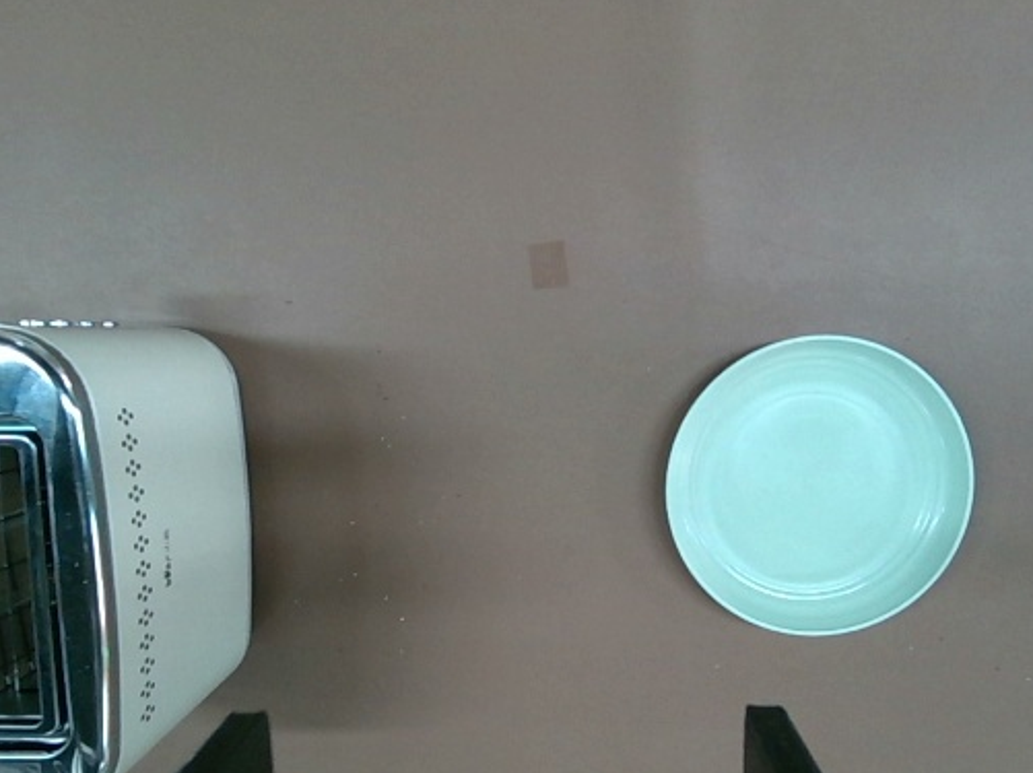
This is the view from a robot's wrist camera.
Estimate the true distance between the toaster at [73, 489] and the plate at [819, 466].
Approximately 43.2cm.
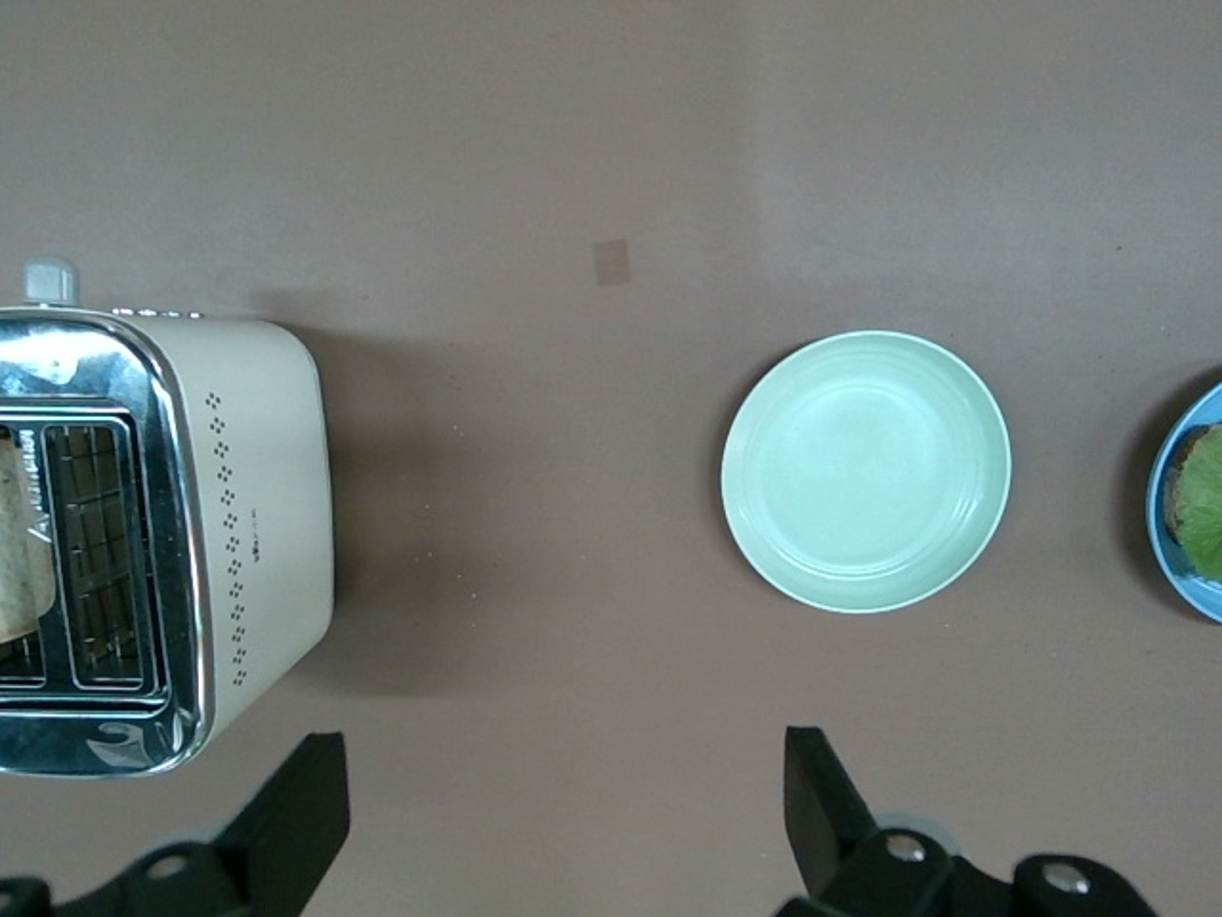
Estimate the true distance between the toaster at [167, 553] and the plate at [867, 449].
Approximately 43.7cm.
